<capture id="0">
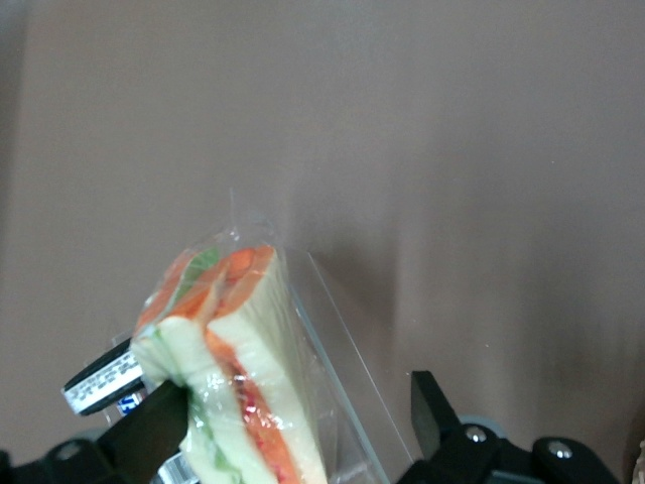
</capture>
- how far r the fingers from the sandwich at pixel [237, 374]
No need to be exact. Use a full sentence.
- Distance from the claw tips to the sandwich at pixel [237, 374] is estimated at 3 centimeters.
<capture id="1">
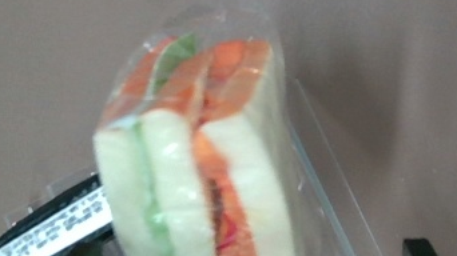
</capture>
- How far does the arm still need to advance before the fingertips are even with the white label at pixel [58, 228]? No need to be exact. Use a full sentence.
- In the gripper's forward direction, the gap from the tips to the white label at pixel [58, 228] measures 9 centimeters.
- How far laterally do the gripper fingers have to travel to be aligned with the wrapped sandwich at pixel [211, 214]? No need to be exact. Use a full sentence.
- The sideways correction needed to align the end effector with the wrapped sandwich at pixel [211, 214] is 1 centimeter to the left.
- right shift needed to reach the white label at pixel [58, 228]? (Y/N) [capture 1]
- N
